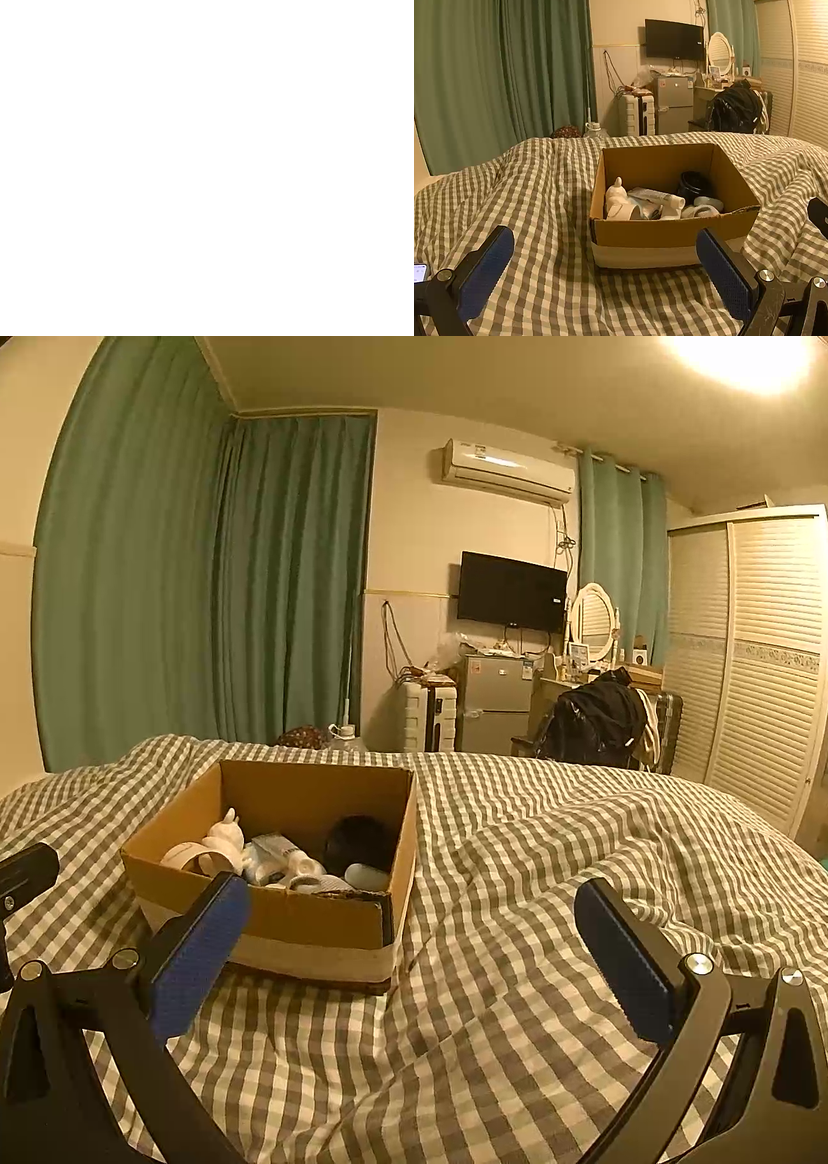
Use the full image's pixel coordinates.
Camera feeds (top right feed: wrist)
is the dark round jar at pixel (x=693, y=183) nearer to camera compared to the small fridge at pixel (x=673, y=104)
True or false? true
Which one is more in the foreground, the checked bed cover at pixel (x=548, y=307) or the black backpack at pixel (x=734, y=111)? checked bed cover
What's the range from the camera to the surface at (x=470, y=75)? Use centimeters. 110.0
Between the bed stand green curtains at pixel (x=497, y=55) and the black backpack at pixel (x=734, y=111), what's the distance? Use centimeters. 211.5
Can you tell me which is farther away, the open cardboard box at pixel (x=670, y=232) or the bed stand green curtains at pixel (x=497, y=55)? bed stand green curtains
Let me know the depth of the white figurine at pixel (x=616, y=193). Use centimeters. 36.1
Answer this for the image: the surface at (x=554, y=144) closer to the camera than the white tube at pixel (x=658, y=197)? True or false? false
